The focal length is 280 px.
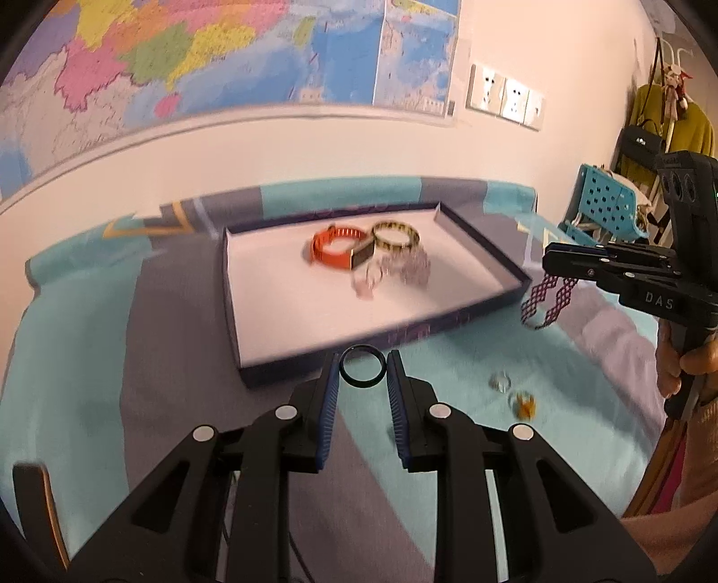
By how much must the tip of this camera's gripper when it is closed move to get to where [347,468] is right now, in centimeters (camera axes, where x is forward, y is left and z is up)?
(1.4, 0.8, -7.6)

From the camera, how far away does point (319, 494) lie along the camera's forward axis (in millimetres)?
130

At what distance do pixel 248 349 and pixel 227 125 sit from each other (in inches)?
10.74

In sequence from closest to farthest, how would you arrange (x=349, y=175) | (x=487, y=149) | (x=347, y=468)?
(x=347, y=468), (x=349, y=175), (x=487, y=149)

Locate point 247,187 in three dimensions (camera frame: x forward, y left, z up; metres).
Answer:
(0.333, 0.154, 0.138)

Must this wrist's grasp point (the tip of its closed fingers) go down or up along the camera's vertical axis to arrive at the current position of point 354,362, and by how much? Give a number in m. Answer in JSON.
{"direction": "down", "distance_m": 0.021}

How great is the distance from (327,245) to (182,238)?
0.203 m

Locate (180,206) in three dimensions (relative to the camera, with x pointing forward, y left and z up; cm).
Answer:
(29.1, 23.3, 10.7)

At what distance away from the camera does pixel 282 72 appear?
0.253 metres

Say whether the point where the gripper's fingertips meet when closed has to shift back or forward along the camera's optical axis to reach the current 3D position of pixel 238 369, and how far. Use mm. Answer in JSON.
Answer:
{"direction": "forward", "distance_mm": 27}

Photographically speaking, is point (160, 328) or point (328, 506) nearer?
point (328, 506)

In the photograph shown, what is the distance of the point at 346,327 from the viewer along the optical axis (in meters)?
0.230

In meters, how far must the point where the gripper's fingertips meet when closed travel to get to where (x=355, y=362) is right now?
0.079

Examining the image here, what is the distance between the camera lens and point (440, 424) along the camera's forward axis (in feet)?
0.235

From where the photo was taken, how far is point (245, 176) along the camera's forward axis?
323 mm

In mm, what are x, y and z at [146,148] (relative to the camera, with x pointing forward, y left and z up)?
(234, 269, 177)

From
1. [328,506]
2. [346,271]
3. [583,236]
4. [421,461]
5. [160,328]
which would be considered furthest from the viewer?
[583,236]

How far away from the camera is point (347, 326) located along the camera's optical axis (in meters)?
0.231

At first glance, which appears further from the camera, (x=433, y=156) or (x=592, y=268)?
(x=433, y=156)

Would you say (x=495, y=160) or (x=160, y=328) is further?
(x=495, y=160)

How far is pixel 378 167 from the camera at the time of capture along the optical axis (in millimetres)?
396

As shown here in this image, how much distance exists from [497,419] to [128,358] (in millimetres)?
307

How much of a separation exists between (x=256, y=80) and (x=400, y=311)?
12.63 inches

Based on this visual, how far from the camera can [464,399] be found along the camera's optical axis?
18.8 centimetres

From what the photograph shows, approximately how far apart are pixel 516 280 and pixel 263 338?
0.271 metres

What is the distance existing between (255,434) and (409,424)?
0.046m

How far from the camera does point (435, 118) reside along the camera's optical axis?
37.5cm
